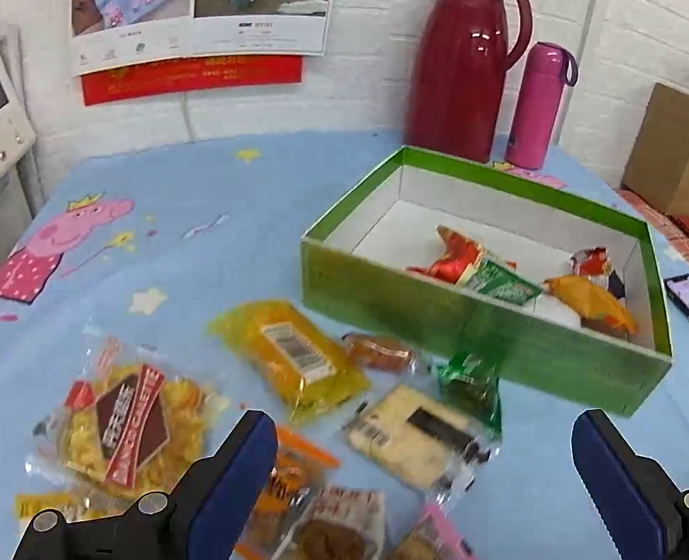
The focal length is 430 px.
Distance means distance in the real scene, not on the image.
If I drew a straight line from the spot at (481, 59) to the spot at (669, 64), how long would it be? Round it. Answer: 50 centimeters
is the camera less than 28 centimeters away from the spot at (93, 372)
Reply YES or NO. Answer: YES
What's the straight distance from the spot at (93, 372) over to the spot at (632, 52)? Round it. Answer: 91 centimeters
